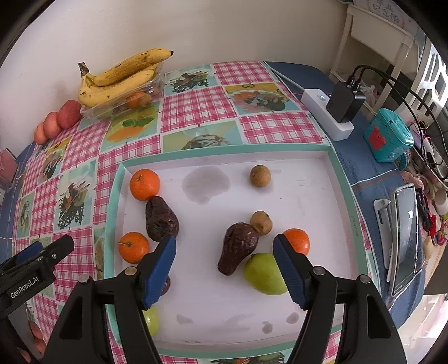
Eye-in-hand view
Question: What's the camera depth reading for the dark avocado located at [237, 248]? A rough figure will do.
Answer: Around 15 centimetres

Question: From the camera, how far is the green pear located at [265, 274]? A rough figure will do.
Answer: Around 14 centimetres

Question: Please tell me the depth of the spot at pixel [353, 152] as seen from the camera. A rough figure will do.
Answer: Around 23 centimetres

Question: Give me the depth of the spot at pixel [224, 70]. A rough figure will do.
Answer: Around 34 centimetres

